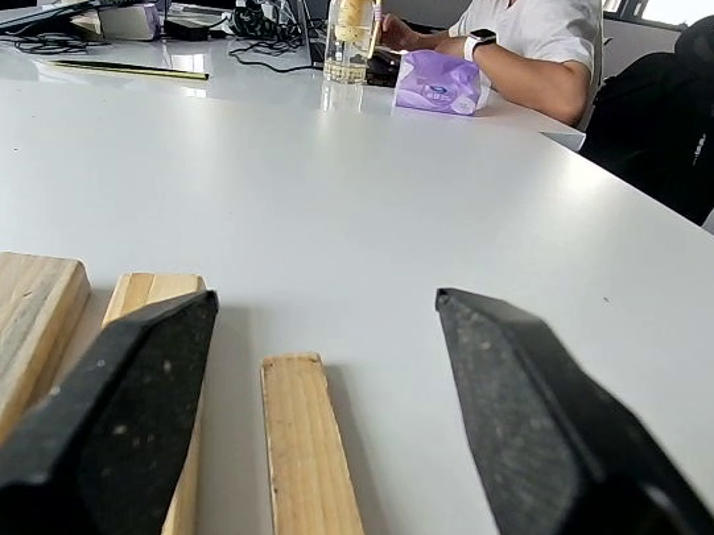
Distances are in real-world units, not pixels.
Prompt: How far are point column 335, row 57 and point column 327, row 484 from each other? Round it.
Response: It's about 69 cm.

Prompt: Compute the depth of point column 327, row 484 in camera coordinates. Round it.
Response: The camera is 11 cm from point column 327, row 484.

Prompt: Estimate the camera's range to point column 593, row 20. Round it.
Response: 75 cm, roughly.

Prompt: Depth-wise, which is further back, point column 309, row 451 or point column 347, row 1?
Response: That would be point column 347, row 1.

Prompt: i need the depth for point column 548, row 344
Round it.
Response: 7 cm or so.

Prompt: how far away is point column 494, row 421 from the camera in this shot
Round it.
Response: Its depth is about 7 cm.

